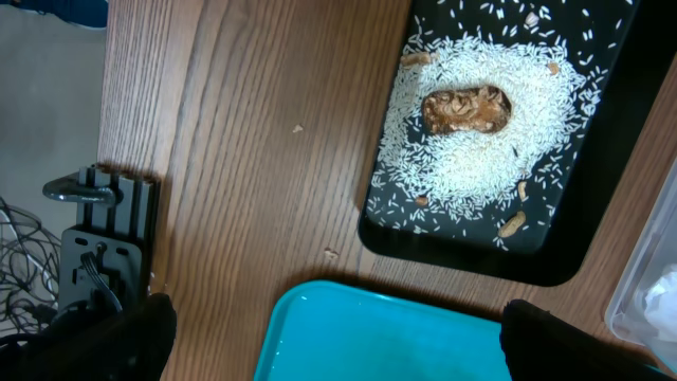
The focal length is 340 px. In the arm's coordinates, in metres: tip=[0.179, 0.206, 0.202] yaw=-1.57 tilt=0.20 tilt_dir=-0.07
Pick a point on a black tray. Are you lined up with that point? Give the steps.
Black tray: at (542, 264)
Going straight down, the gripper lands at: (335, 168)
Error right in the image: about 0.187 m
Error up in the image: about -0.082 m
Image right, in the arm's axes = (cos(yaw), sin(yaw)) = (cos(-1.57), sin(-1.57)) = (0.001, -1.000)
Image up, in the arm's axes = (-sin(yaw), cos(yaw)) = (1.000, 0.001)
Move = error right * image right + error up * image up = 0.187 * (0.001, -1.000) + (-0.082) * (1.000, 0.001) = (-0.082, -0.187) m
New position = tip + move = (0.179, 0.206) + (-0.082, -0.187) = (0.097, 0.019) m
Length of the move = sqrt((-0.082)^2 + (-0.187)^2) = 0.204 m
Lined up (within 0.02 m)? 0.204 >= 0.02, so no
